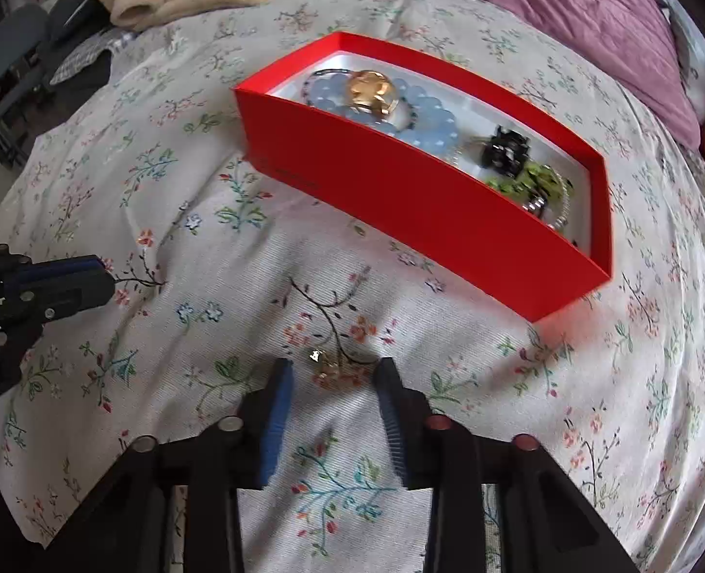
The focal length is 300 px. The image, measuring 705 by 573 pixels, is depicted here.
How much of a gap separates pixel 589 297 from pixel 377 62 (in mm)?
191

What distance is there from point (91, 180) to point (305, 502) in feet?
0.847

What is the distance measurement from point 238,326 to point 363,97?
0.125 metres

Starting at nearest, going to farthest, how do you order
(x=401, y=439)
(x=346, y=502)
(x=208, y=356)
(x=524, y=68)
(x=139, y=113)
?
1. (x=401, y=439)
2. (x=346, y=502)
3. (x=208, y=356)
4. (x=139, y=113)
5. (x=524, y=68)

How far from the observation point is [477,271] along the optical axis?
12.8 cm

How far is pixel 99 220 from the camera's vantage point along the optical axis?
0.448 ft

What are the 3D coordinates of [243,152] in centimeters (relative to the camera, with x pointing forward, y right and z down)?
(15.8, -6.5, -8.1)

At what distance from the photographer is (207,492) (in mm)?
49

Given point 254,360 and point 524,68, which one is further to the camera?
point 524,68

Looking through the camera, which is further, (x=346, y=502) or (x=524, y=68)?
(x=524, y=68)

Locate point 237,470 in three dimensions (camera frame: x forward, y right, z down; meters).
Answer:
(0.062, -0.029, 0.047)

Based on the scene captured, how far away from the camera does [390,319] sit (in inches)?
4.98

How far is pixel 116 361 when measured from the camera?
0.109m

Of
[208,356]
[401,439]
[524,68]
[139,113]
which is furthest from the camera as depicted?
[524,68]

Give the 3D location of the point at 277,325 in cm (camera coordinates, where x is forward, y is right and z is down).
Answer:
(12.5, -3.2, 1.7)

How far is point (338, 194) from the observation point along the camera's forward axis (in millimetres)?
140

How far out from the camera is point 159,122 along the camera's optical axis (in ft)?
0.572

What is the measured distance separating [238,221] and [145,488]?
0.419 feet

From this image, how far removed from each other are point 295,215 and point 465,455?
128 mm

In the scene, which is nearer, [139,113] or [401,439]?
[401,439]

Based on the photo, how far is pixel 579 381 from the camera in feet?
0.372

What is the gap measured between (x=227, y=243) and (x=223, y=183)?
40 mm

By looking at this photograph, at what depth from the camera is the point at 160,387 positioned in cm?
11.0
